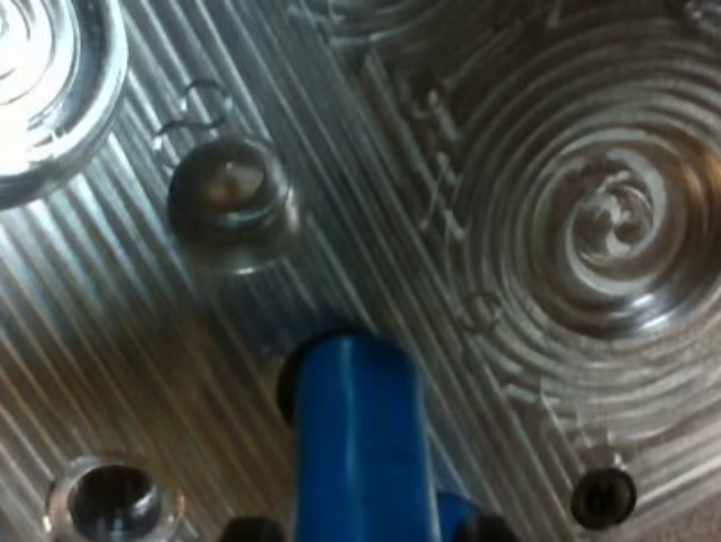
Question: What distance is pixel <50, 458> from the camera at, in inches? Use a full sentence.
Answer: The range from the camera to pixel <50, 458> is 5.9 in.

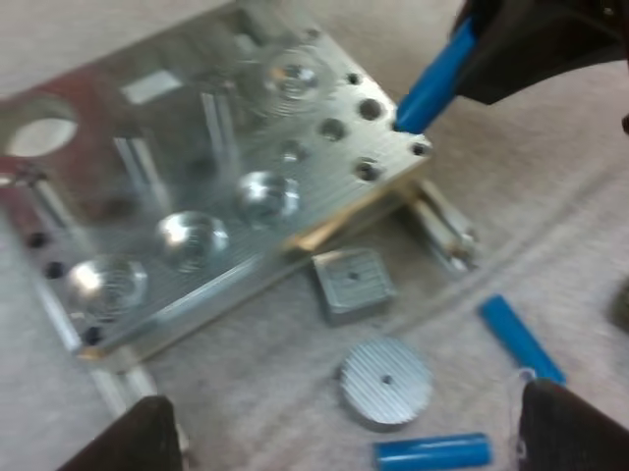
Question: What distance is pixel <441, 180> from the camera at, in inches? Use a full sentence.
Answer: The range from the camera to pixel <441, 180> is 17.3 in.

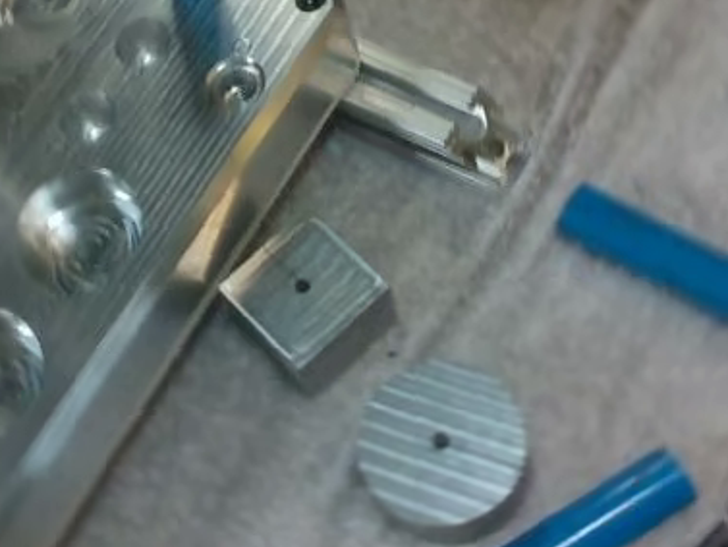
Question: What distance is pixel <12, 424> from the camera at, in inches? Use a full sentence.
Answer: The range from the camera to pixel <12, 424> is 13.2 in.

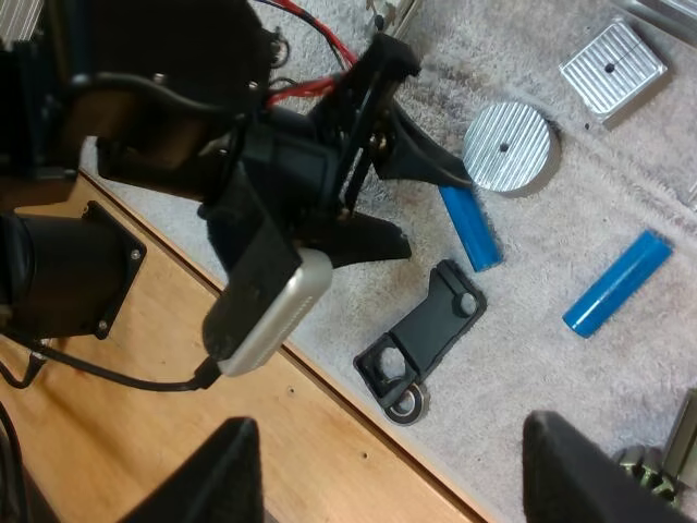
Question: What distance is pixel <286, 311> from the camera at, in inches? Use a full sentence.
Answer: The range from the camera to pixel <286, 311> is 11.3 in.

